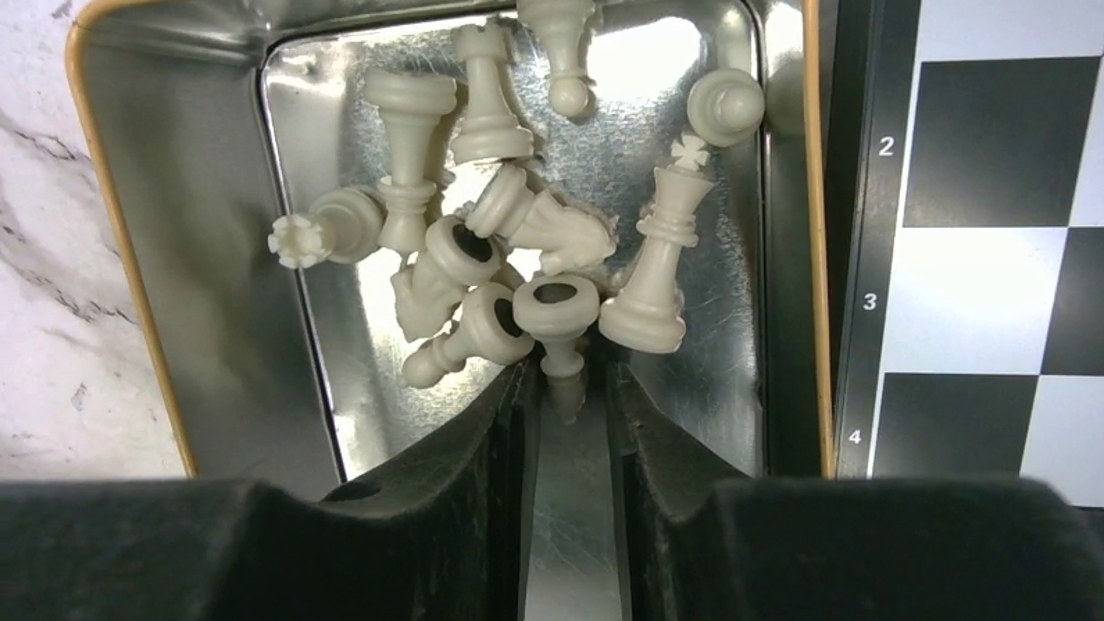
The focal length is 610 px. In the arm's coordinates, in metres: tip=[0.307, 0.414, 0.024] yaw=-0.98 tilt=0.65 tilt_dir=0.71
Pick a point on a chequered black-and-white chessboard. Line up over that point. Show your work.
Chequered black-and-white chessboard: pixel (1011, 346)
Spot straight below the gripper: (571, 374)
Error right in the picture ≈ 0.095 m
Error up in the picture ≈ 0.013 m
Picture right, in the arm's axes = (cos(yaw), sin(yaw)) = (cos(-0.98), sin(-0.98)) = (0.557, -0.830)
Picture up, in the arm's axes = (-sin(yaw), cos(yaw)) = (0.830, 0.557)
Move = error right × picture right + error up × picture up = 0.095 × (0.557, -0.830) + 0.013 × (0.830, 0.557) = (0.064, -0.072) m
Target = tip + move = (0.307, 0.414) + (0.064, -0.072) = (0.371, 0.342) m
Length of the move = √(0.064² + (-0.072)²) = 0.096 m
Lined up already (within 0.02 m)? 0.096 ≥ 0.02, so no
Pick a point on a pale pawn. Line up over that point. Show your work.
Pale pawn: pixel (488, 336)
Spot straight below the gripper: (571, 374)
Error right in the picture ≈ -0.015 m
Error up in the picture ≈ 0.015 m
Picture right, in the arm's axes = (cos(yaw), sin(yaw)) = (cos(-0.98), sin(-0.98)) = (0.557, -0.830)
Picture up, in the arm's axes = (-sin(yaw), cos(yaw)) = (0.830, 0.557)
Move = error right × picture right + error up × picture up = -0.015 × (0.557, -0.830) + 0.015 × (0.830, 0.557) = (0.004, 0.021) m
Target = tip + move = (0.307, 0.414) + (0.004, 0.021) = (0.311, 0.435) m
Length of the move = √(0.004² + 0.021²) = 0.021 m
Lined up already (within 0.02 m)? 0.021 ≥ 0.02, so no
